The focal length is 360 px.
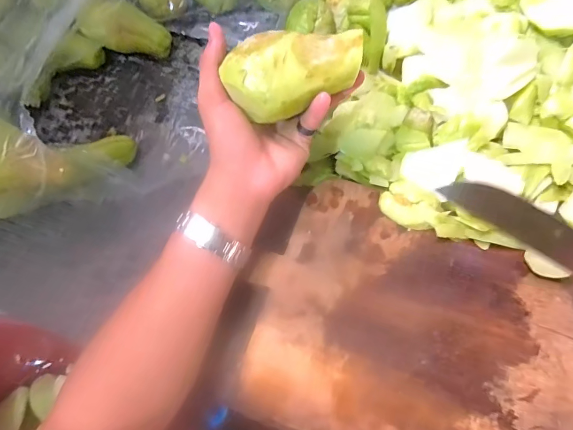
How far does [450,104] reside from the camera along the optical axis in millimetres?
378

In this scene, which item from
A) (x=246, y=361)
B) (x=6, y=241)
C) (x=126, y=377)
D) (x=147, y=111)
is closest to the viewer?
(x=126, y=377)

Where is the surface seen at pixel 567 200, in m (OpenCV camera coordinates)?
(0.280, -0.015, 0.347)

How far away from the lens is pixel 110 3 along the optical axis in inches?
17.05

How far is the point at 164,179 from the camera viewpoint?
407 millimetres

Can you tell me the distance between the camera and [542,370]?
29.6cm

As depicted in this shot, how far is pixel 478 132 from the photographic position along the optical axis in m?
0.365

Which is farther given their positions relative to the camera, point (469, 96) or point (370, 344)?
point (469, 96)

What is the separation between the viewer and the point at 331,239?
1.173 ft

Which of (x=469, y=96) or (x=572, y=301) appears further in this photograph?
(x=469, y=96)

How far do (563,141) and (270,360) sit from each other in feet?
1.146

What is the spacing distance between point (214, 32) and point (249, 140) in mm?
92

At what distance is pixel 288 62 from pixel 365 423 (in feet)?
0.960

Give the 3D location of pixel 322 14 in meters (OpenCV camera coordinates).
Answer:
(0.043, -0.236, 0.423)

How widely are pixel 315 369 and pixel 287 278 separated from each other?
8.3cm

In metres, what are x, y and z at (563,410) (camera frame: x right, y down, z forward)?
(0.224, 0.158, 0.281)

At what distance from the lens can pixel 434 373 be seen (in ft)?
0.984

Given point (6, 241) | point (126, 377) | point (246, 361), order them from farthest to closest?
point (6, 241), point (246, 361), point (126, 377)

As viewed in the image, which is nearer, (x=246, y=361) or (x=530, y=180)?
(x=246, y=361)

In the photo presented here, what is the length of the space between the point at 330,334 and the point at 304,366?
0.113ft

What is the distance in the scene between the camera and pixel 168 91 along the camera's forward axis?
0.481 metres

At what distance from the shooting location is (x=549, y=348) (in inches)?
11.85

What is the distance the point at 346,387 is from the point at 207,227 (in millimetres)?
176
